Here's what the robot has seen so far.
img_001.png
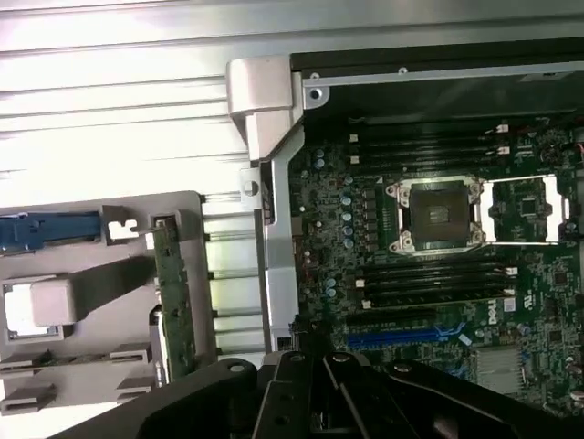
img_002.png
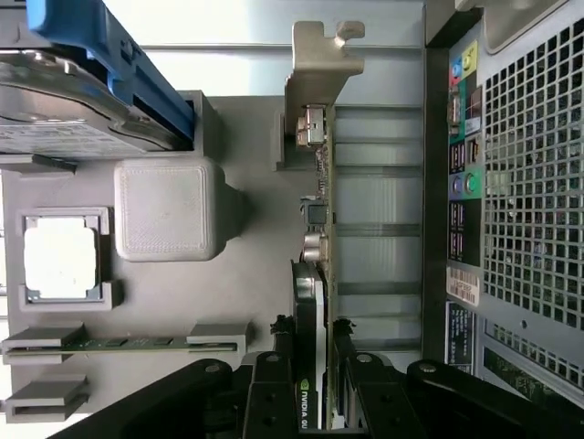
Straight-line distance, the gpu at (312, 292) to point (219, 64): 177 millimeters.
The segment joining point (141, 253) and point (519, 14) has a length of 192 millimeters.
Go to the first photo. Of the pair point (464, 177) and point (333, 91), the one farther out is point (464, 177).
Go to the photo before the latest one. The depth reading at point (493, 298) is 352 millimeters.
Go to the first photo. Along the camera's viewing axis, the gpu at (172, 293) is 307 millimeters out.
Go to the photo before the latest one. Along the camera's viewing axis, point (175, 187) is 368 millimeters out.
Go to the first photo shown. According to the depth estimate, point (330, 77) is 200 millimeters from the camera.
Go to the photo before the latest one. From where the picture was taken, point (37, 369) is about 341 millimeters away.
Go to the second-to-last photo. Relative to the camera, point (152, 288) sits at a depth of 366 millimeters.
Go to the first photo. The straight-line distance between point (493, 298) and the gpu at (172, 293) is 305 millimeters.
